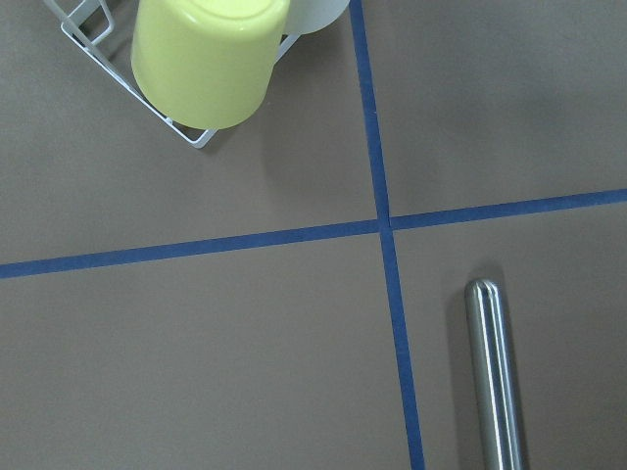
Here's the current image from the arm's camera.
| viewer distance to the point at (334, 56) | 34.1 centimetres |
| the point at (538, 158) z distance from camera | 34.0 centimetres |
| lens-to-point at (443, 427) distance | 32.5 centimetres |
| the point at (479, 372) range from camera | 31.8 centimetres |
